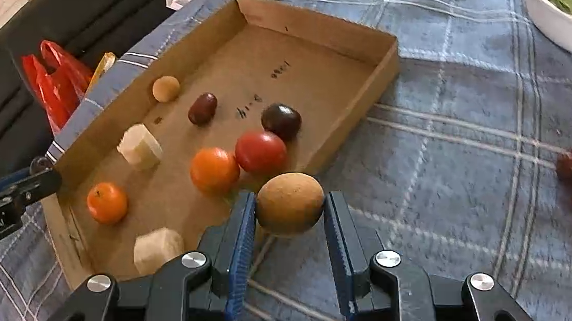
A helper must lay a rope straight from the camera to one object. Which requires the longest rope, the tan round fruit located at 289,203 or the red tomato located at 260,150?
The red tomato
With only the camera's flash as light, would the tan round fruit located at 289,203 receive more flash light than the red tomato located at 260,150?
Yes
